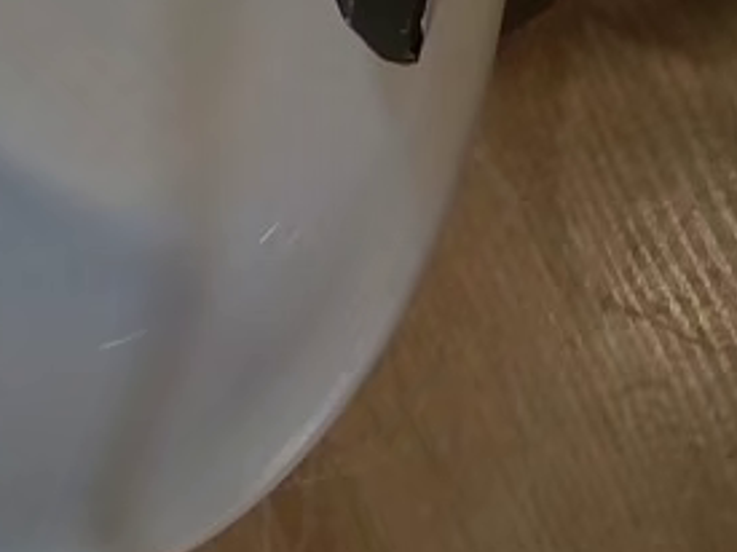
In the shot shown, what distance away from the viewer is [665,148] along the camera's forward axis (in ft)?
0.537

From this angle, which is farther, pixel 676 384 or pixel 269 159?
pixel 676 384

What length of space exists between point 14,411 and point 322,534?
125 mm

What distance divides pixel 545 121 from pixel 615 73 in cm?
1.4

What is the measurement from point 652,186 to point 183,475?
3.71 inches

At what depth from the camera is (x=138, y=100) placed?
0.460ft

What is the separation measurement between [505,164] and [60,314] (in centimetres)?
7.9

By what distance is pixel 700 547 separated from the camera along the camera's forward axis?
18.8 cm

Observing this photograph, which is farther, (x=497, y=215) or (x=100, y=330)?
(x=497, y=215)

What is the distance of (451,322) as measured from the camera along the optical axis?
0.657ft

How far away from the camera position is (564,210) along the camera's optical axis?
17.8 centimetres

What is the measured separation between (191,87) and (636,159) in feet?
0.238

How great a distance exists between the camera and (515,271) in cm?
18.8

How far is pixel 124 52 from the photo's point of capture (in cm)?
13.9

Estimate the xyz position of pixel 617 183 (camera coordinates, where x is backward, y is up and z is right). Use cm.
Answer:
(-17.1, 1.5, 4.0)

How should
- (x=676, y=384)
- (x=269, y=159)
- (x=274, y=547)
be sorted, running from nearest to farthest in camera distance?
(x=269, y=159), (x=676, y=384), (x=274, y=547)

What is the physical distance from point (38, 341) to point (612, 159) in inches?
3.60

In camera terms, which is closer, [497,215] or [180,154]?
[180,154]

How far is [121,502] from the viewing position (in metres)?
0.112

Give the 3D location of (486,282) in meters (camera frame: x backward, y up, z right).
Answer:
(-0.192, -0.001, 0.021)

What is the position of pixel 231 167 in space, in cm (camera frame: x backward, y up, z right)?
(-13.5, 1.4, -1.7)

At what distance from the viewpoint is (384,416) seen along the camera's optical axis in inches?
8.69

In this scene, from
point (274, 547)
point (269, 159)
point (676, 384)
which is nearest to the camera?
point (269, 159)
